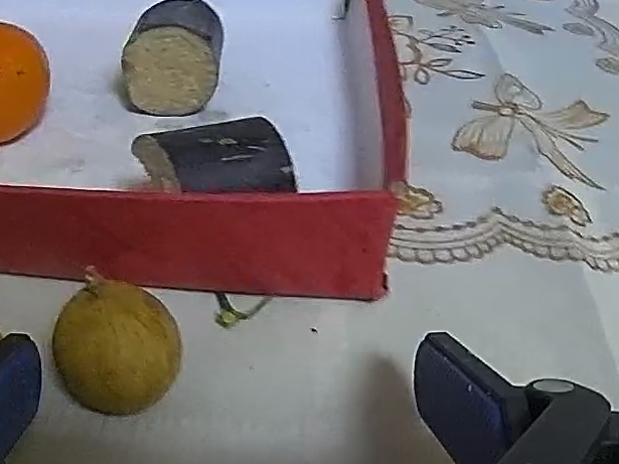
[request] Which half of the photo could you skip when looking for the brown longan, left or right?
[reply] Right.
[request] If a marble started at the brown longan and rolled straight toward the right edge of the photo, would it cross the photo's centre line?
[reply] Yes.
